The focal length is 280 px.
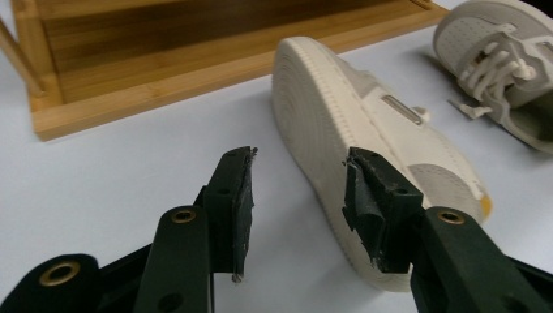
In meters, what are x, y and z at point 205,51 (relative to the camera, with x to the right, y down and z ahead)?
(-0.067, -0.099, 0.265)

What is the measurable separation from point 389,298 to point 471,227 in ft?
0.345

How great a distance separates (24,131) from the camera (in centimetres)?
19.2

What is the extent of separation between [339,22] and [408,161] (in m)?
0.269

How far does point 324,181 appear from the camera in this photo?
16.2cm

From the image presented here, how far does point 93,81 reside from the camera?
223 millimetres

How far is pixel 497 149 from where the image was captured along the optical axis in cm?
23.4

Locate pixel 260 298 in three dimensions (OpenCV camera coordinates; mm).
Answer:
(-8, 73, 145)

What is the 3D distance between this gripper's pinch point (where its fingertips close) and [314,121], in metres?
0.046

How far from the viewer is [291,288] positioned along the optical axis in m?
0.149

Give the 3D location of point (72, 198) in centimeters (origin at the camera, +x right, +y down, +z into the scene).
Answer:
(-12.1, 2.5, 16.6)

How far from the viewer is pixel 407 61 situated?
302 mm

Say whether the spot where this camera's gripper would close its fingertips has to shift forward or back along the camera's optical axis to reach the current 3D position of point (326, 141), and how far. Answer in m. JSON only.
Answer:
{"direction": "forward", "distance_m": 0.025}

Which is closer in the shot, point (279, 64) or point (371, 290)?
point (371, 290)

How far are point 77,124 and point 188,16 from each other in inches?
6.77

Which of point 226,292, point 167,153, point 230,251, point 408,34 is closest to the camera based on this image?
point 230,251

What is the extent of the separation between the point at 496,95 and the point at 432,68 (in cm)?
8.0

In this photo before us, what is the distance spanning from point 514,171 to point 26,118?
367 millimetres

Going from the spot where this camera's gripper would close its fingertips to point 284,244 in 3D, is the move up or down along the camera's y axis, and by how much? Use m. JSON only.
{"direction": "down", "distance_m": 0.043}

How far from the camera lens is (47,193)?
0.167 meters

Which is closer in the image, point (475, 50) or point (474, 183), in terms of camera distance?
point (474, 183)

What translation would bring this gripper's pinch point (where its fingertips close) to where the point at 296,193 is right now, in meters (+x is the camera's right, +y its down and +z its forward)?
(0.004, 0.017, 0.072)

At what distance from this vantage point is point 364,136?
11.6 centimetres

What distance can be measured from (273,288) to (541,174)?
9.06 inches

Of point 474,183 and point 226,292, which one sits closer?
point 474,183

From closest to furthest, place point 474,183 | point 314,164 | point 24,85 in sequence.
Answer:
point 474,183
point 314,164
point 24,85

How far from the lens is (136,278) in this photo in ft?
0.221
